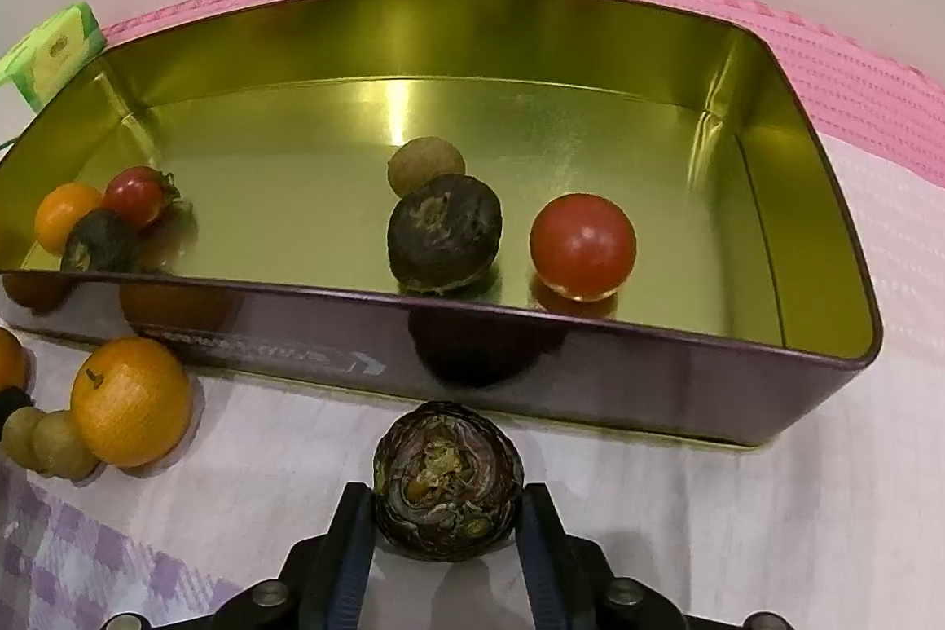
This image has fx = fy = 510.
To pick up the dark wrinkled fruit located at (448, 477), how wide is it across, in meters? My estimate is 0.036 m.
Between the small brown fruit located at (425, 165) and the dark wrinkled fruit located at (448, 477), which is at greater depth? The more distant is the small brown fruit.
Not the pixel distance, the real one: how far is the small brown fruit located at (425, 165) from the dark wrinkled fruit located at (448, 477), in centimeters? Straight line: 10.0 cm.
